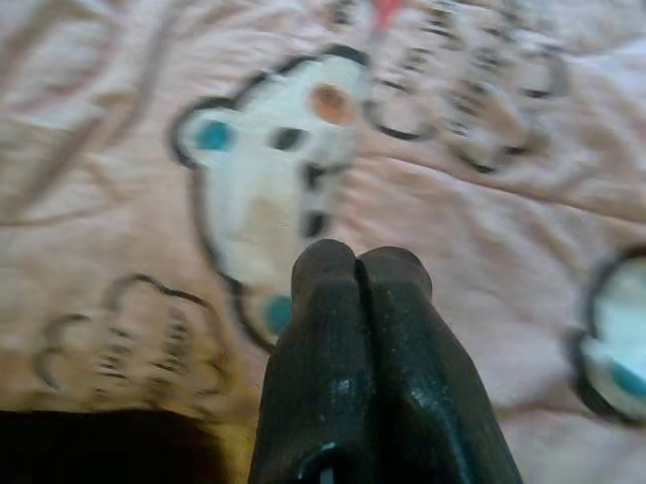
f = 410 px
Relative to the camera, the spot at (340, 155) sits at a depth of 261 millimetres.
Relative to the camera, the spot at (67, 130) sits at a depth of 274 millimetres.
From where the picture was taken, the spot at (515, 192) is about 243 millimetres away.
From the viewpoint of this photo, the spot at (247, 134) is 276 millimetres away.
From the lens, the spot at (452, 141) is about 235 millimetres away.
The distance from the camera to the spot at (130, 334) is 265 millimetres.
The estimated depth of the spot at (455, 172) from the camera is 243 millimetres.
